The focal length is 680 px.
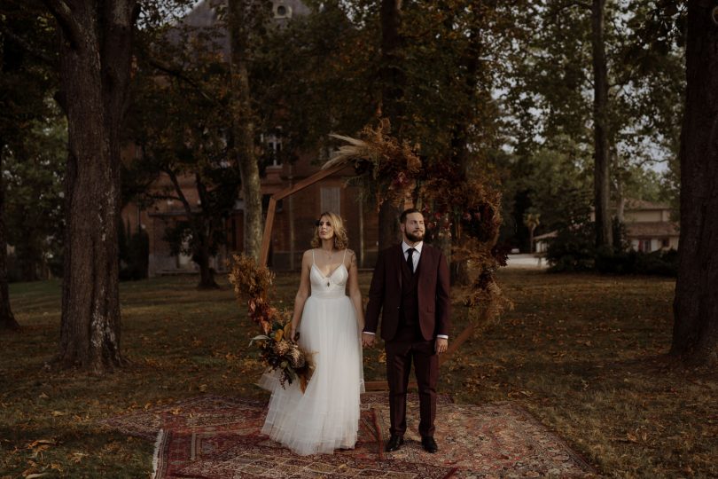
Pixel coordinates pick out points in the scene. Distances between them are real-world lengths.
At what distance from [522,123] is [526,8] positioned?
480cm

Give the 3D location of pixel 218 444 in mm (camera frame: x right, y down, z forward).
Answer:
(-1459, 2131, 7082)

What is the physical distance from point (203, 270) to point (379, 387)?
20.4 meters

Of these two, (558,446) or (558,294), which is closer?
(558,446)

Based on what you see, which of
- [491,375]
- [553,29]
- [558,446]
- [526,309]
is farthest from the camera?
[553,29]

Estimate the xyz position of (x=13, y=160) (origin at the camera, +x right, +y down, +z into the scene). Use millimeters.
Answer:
(-22682, -5154, 44812)

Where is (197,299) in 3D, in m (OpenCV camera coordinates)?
(-5.75, 2.13, 24.27)

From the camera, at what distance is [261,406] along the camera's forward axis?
8828mm

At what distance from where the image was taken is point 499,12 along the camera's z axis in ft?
69.8

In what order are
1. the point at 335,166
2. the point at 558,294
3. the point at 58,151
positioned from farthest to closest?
the point at 58,151 → the point at 558,294 → the point at 335,166

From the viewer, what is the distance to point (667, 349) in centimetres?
1155

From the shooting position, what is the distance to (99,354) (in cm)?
1080

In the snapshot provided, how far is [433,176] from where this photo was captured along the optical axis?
8.59 meters

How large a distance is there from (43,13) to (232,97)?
21.2 feet

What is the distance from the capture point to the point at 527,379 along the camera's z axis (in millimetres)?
9992

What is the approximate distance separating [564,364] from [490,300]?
3.36 m

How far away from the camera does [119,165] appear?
11133 mm

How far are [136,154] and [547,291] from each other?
2828cm

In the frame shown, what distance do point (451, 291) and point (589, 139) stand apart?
16.4 meters

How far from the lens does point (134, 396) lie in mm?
9398

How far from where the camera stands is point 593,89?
31516mm

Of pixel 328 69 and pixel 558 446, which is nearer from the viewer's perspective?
pixel 558 446

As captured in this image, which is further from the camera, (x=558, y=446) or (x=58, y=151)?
(x=58, y=151)
